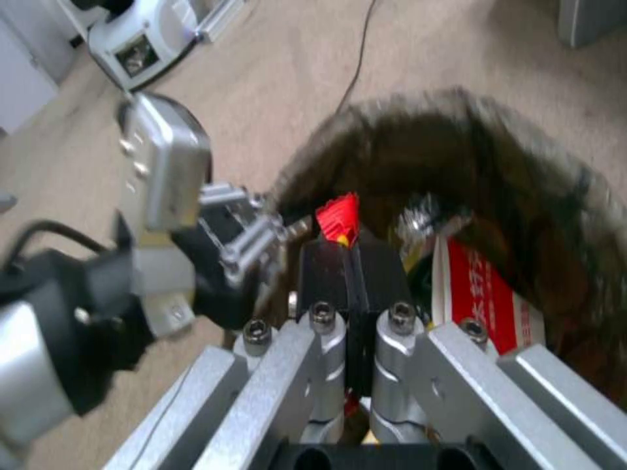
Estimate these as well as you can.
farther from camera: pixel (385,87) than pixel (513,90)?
yes
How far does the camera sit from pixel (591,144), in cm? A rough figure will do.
about 41 cm
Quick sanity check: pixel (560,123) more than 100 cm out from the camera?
no
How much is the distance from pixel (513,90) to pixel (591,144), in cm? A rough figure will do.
about 12 cm
